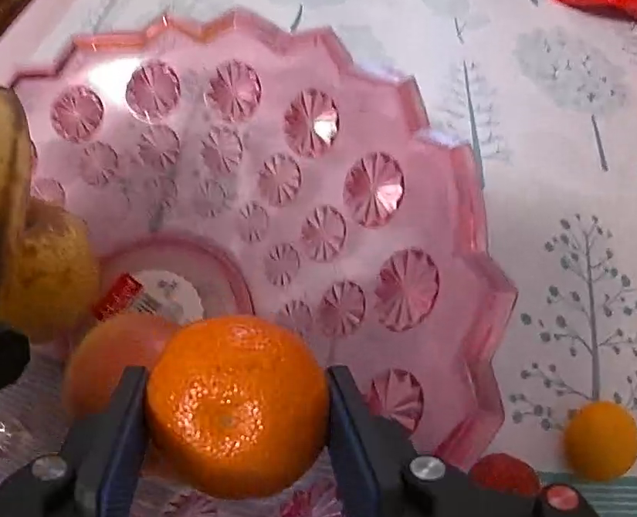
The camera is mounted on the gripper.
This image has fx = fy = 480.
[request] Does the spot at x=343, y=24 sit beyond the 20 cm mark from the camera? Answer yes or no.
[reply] yes
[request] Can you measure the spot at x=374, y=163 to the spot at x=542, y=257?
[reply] 10.1 cm
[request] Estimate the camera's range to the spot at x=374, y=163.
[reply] 18.4 cm
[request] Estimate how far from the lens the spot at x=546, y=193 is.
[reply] 23.1 cm
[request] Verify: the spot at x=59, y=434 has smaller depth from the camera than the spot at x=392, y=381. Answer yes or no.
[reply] no
